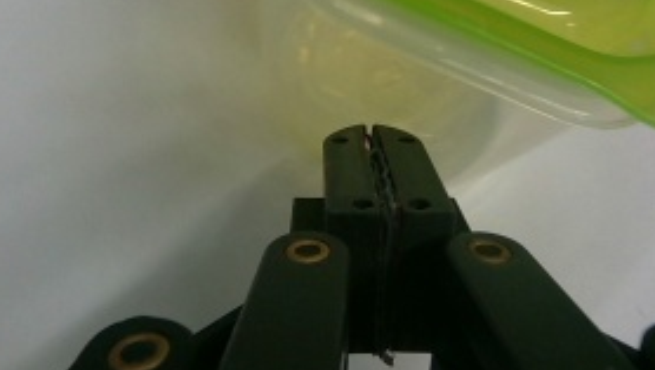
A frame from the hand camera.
The surface at (503, 192) has a depth from the camera of 5.5 inches.
Along the camera's viewing axis, the surface at (210, 357) is 2.5 inches out.
The camera sees the surface at (611, 149) at a depth of 6.2 inches.
Checking the surface at (239, 88) against the surface at (76, 286), the one with less depth is the surface at (76, 286).
The camera is separated from the surface at (397, 24) by 5.8 inches.
